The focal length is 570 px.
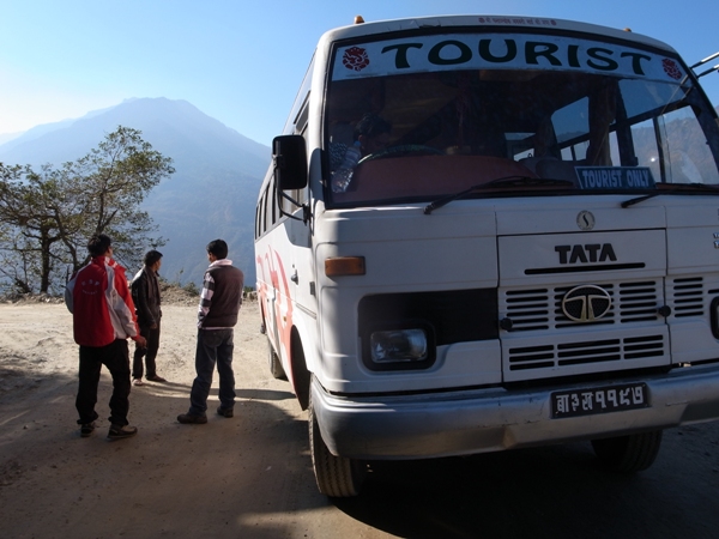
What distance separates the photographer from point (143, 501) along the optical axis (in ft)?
13.3

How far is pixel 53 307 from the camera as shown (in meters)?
19.9

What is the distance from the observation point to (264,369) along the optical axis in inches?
359

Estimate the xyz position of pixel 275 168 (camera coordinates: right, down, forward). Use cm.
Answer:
(-49, -58, 329)

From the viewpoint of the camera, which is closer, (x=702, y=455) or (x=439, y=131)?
(x=439, y=131)

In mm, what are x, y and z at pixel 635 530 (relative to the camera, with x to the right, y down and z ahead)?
(1580, 1491, 3279)

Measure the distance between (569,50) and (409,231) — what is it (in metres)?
1.76

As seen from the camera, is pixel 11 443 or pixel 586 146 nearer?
pixel 586 146

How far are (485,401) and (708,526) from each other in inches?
67.2

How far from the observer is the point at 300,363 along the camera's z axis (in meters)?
4.57

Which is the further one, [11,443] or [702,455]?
[11,443]

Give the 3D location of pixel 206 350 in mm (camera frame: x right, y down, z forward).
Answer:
(-1619, 857, 6074)

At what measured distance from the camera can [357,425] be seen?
276cm

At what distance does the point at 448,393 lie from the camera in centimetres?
285

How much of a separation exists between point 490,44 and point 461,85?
0.32m

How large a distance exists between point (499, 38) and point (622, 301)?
1741 millimetres

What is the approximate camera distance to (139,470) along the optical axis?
4.73m

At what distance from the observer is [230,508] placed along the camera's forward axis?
153 inches

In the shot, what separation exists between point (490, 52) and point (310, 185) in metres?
1.38

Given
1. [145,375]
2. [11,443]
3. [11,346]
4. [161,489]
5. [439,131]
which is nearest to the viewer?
[439,131]

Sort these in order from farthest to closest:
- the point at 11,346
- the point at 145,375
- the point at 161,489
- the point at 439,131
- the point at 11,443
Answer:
1. the point at 11,346
2. the point at 145,375
3. the point at 11,443
4. the point at 161,489
5. the point at 439,131

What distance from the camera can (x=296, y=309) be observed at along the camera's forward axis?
4.21 metres

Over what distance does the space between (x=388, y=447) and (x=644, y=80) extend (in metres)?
2.85
